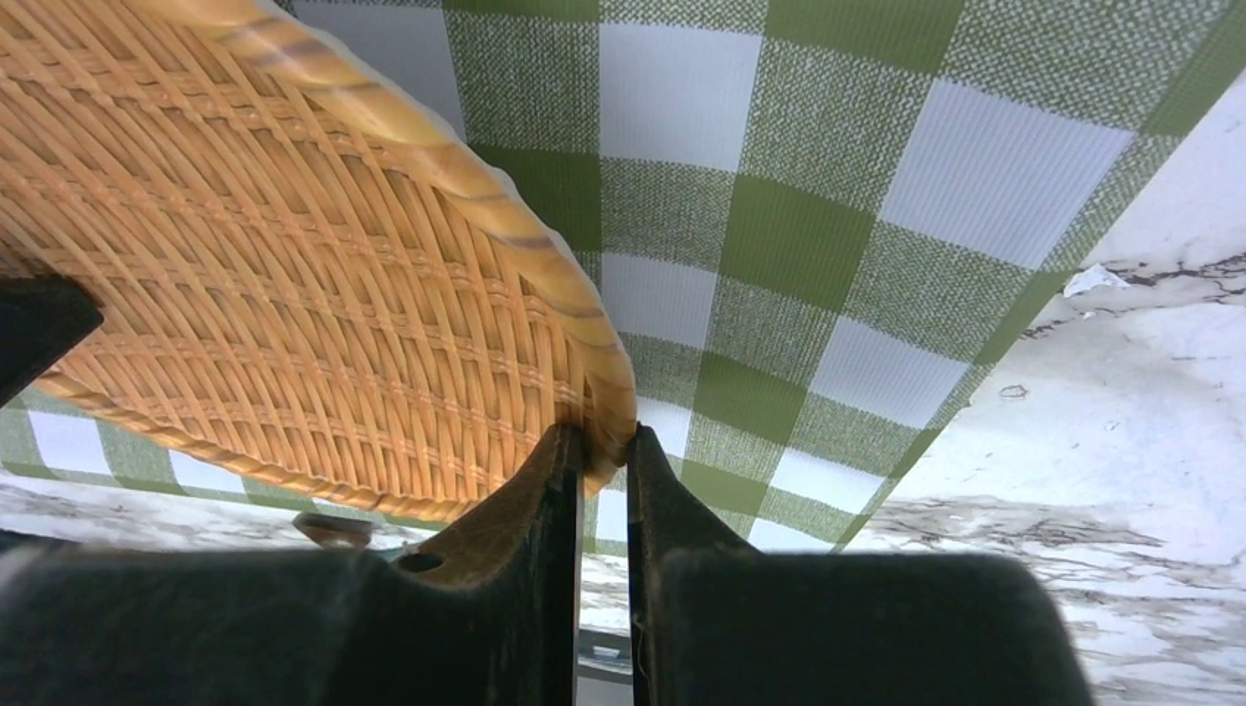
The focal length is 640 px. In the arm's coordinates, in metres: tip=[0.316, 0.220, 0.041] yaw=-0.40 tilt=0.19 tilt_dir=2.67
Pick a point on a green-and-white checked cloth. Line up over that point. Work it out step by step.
Green-and-white checked cloth: pixel (827, 175)
Spot straight below the gripper: (622, 363)
Error right in the image ≈ 0.037 m
Error up in the image ≈ 0.064 m
Image right, in the arm's axes = (cos(yaw), sin(yaw)) = (cos(-0.40), sin(-0.40)) = (0.921, -0.389)
Image up, in the arm's axes = (-sin(yaw), cos(yaw)) = (0.389, 0.921)
Move = error right * image right + error up * image up = 0.037 * (0.921, -0.389) + 0.064 * (0.389, 0.921) = (0.059, 0.045) m
Goal = tip + move = (0.316, 0.220) + (0.059, 0.045) = (0.375, 0.265) m
Distance to move = sqrt(0.059^2 + 0.045^2) = 0.074 m
Lined up to begin with (within 0.02 m)? 0.074 >= 0.02, so no
